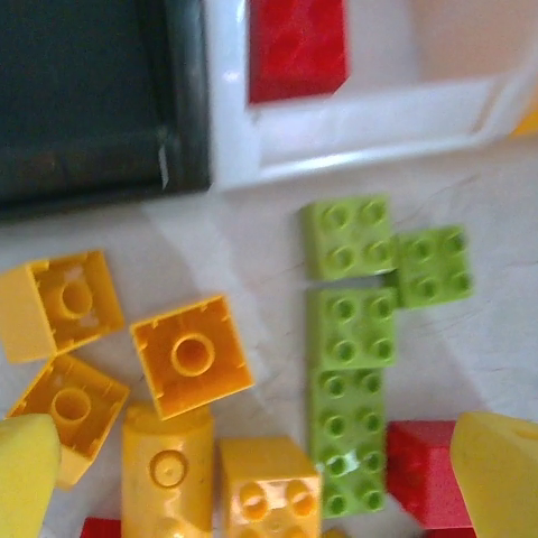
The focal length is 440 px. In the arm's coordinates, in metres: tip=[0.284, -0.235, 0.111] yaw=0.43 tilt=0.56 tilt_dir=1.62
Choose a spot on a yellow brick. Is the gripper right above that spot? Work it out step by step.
Yellow brick: at (166, 484)
Spot straight below the gripper: (218, 390)
Offset right in the picture ≈ -0.016 m
Offset up in the picture ≈ -0.033 m
Picture right, in the arm's axes = (cos(yaw), sin(yaw)) = (cos(0.43), sin(0.43)) = (0.909, 0.417)
Picture up, in the arm's axes = (-sin(yaw), cos(yaw)) = (-0.417, 0.909)
Move = offset right · picture right + offset up · picture up = -0.016 · (0.909, 0.417) + (-0.033) · (-0.417, 0.909) = (-0.001, -0.037) m
Goal = tip + move = (0.284, -0.235) + (-0.001, -0.037) = (0.283, -0.272) m
Length of the move = √((-0.001)² + (-0.037)²) = 0.037 m
Lined up (within 0.02 m)? 0.037 ≥ 0.02, so no
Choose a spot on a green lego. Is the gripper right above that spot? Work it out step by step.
Green lego: at (345, 230)
Spot straight below the gripper: (218, 390)
Offset right in the picture ≈ 0.053 m
Offset up in the picture ≈ 0.056 m
Picture right, in the arm's axes = (cos(yaw), sin(yaw)) = (cos(0.43), sin(0.43)) = (0.909, 0.417)
Picture up, in the arm's axes = (-sin(yaw), cos(yaw)) = (-0.417, 0.909)
Move = offset right · picture right + offset up · picture up = 0.053 · (0.909, 0.417) + 0.056 · (-0.417, 0.909) = (0.025, 0.073) m
Goal = tip + move = (0.284, -0.235) + (0.025, 0.073) = (0.309, -0.162) m
Length of the move = √(0.025² + 0.073²) = 0.077 m
Lined up (within 0.02 m)? 0.077 ≥ 0.02, so no
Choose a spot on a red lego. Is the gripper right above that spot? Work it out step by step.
Red lego: at (298, 56)
Spot straight below the gripper: (218, 390)
Offset right in the picture ≈ 0.026 m
Offset up in the picture ≈ 0.109 m
Picture right, in the arm's axes = (cos(yaw), sin(yaw)) = (cos(0.43), sin(0.43)) = (0.909, 0.417)
Picture up, in the arm's axes = (-sin(yaw), cos(yaw)) = (-0.417, 0.909)
Move = offset right · picture right + offset up · picture up = 0.026 · (0.909, 0.417) + 0.109 · (-0.417, 0.909) = (-0.022, 0.110) m
Goal = tip + move = (0.284, -0.235) + (-0.022, 0.110) = (0.262, -0.125) m
Length of the move = √((-0.022)² + 0.110²) = 0.112 m
Lined up (within 0.02 m)? 0.112 ≥ 0.02, so no
